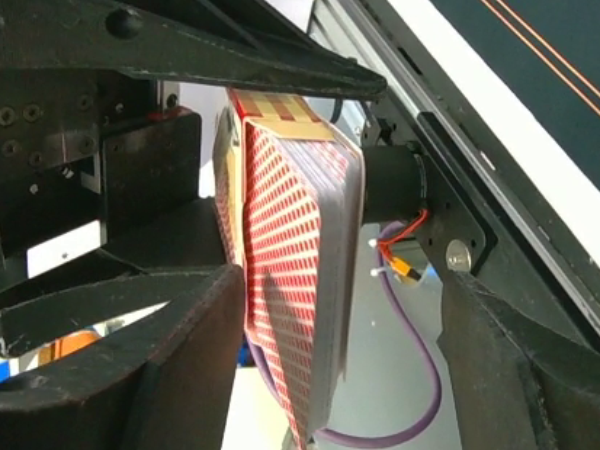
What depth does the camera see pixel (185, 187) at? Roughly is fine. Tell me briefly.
About 245 millimeters.
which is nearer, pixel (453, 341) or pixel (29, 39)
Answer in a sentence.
I'd say pixel (453, 341).
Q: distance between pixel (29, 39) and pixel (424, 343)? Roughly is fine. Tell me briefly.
Close to 414 millimeters.
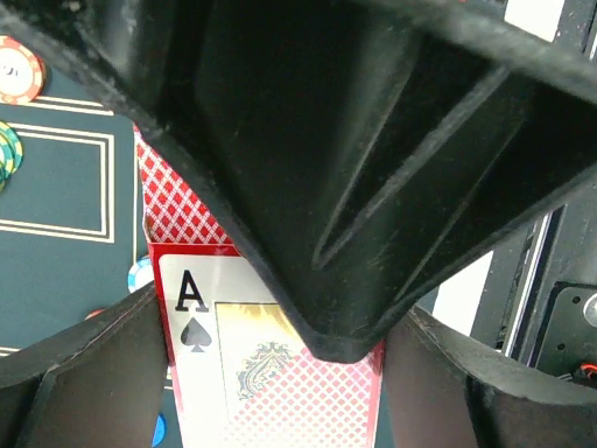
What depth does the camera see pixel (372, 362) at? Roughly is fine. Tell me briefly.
About 133 millimeters.
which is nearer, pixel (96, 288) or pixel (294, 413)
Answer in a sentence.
I'd say pixel (294, 413).
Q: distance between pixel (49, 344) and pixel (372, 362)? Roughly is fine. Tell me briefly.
Close to 85 millimeters.
